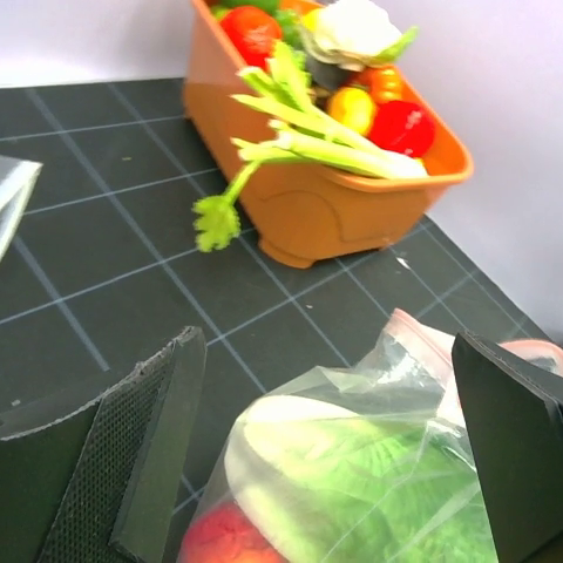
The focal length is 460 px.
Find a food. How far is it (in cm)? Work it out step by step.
Position in the image: (352, 108)
Edges: (332, 95), (374, 119)
Size in pixels = √((374 - 332)² + (119 - 95)²) = 48 px
Physical size ≈ 6.7 cm
Distance = focal length × physical size / size in pixels = 460 × 6.7 / 48 = 64.2 cm
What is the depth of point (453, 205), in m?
0.790
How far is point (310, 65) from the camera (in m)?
0.597
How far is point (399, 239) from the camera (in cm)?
71.2
